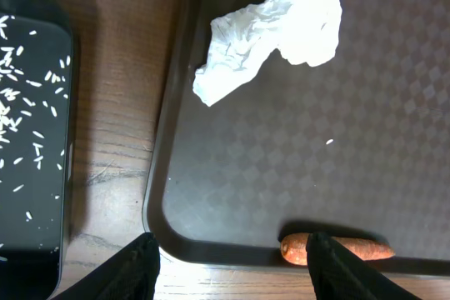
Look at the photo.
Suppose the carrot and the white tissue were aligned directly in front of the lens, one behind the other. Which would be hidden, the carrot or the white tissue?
The carrot

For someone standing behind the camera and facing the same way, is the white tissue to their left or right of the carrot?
Left

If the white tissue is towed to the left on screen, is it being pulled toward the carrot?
No

